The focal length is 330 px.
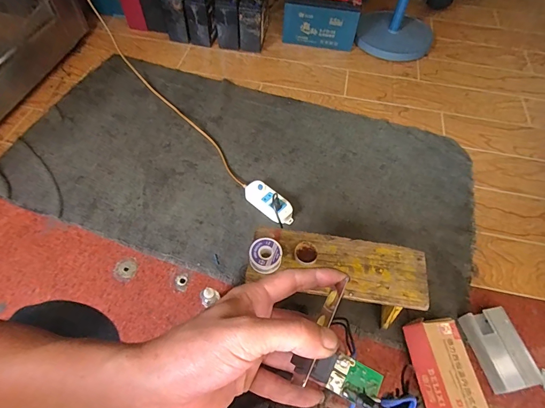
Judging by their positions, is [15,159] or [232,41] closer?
[15,159]

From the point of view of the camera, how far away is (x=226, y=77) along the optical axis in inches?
45.73

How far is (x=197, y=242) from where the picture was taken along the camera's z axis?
31.36 inches

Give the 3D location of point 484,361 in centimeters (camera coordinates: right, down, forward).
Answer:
(42.4, 31.6, 66.7)

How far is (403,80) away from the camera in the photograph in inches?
46.34

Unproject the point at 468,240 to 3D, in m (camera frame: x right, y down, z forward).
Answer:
(0.486, 0.091, 0.826)

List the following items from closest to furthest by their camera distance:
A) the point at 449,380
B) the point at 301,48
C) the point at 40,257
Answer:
the point at 449,380
the point at 40,257
the point at 301,48

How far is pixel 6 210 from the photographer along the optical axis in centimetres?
82.7

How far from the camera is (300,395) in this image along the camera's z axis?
247 mm

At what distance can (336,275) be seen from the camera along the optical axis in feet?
0.874

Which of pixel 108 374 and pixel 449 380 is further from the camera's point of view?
pixel 449 380

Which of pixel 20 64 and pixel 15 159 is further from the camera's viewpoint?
pixel 20 64

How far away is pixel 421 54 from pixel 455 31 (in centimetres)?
25.2

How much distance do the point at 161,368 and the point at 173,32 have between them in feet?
4.279

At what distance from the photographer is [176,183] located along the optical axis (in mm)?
894

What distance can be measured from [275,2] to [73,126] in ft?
2.937

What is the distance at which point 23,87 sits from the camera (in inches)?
41.41

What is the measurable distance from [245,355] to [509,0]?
197.7 centimetres

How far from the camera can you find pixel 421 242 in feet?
2.712

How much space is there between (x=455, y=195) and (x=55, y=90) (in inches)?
49.61

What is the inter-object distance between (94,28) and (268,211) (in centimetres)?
108.2

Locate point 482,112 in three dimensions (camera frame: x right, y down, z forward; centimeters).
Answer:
(68.6, -29.8, 109.0)

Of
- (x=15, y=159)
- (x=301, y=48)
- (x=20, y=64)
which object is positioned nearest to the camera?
(x=15, y=159)
